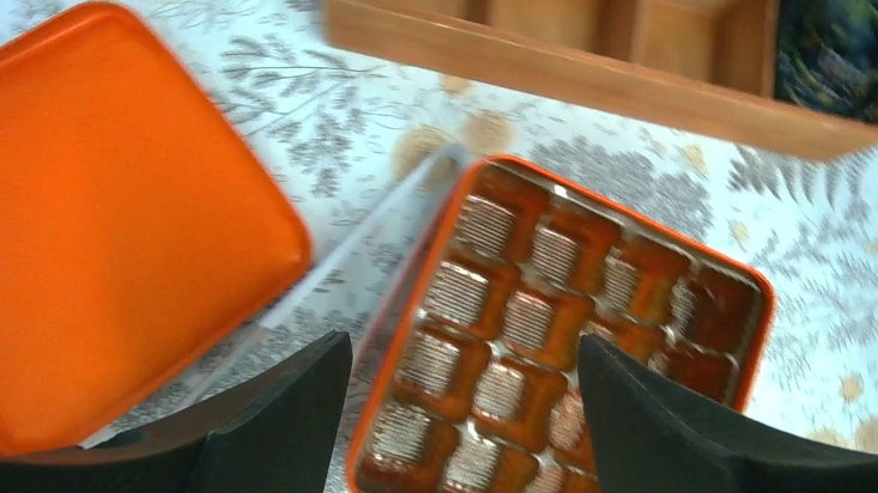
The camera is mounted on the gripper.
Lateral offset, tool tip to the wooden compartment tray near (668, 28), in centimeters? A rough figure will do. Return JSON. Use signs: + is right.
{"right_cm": 13}
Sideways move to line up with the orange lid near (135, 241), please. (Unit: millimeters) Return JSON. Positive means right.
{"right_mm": -176}
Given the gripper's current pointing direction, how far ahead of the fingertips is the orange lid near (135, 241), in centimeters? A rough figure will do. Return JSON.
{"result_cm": 11}
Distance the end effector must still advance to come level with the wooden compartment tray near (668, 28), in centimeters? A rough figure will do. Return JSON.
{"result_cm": 27}
